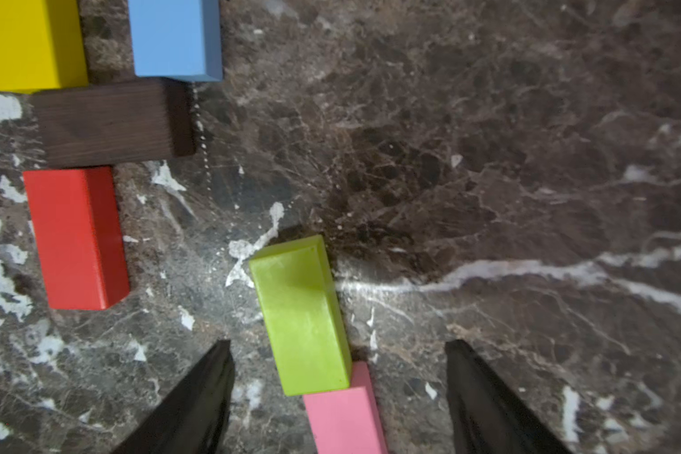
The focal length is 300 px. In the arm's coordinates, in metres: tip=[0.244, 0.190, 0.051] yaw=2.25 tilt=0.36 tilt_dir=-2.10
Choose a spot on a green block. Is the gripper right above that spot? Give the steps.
Green block: at (299, 313)
Going straight down, the gripper lands at: (352, 294)
Offset right in the picture ~ -0.020 m
Offset up in the picture ~ -0.001 m
Picture right, in the arm's axes = (cos(yaw), sin(yaw)) = (cos(2.25), sin(2.25)) = (-0.628, 0.778)
Picture up, in the arm's axes = (-sin(yaw), cos(yaw)) = (-0.778, -0.628)
Move = offset right * picture right + offset up * picture up = -0.020 * (-0.628, 0.778) + (-0.001) * (-0.778, -0.628) = (0.013, -0.015) m
Goal = tip + move = (0.244, 0.190) + (0.013, -0.015) = (0.257, 0.175) m
Length of the move = sqrt(0.013**2 + (-0.015)**2) = 0.01985 m
Lined up (within 0.02 m)? 0.01985 < 0.02, so yes
